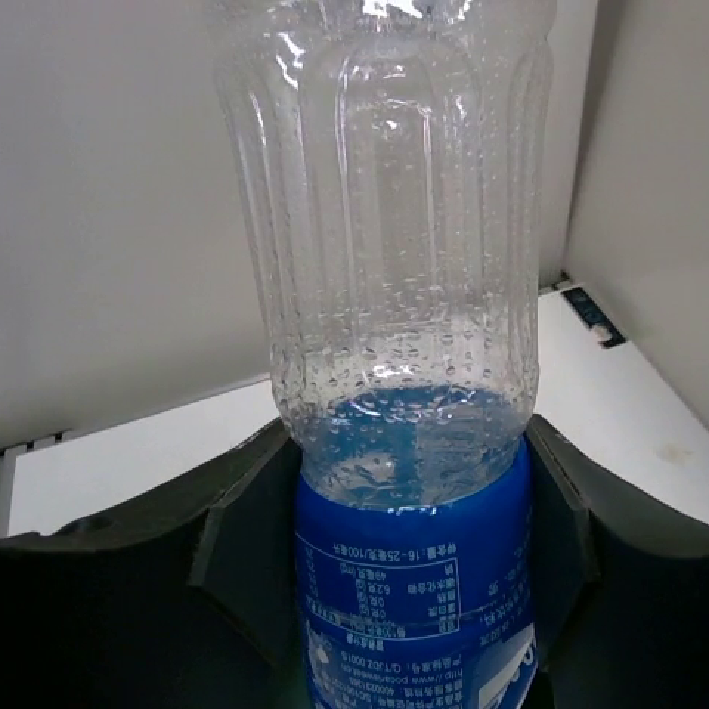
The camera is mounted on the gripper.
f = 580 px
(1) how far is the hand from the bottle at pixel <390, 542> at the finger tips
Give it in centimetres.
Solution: around 5.0cm
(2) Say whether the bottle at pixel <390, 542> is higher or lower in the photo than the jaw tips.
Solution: lower
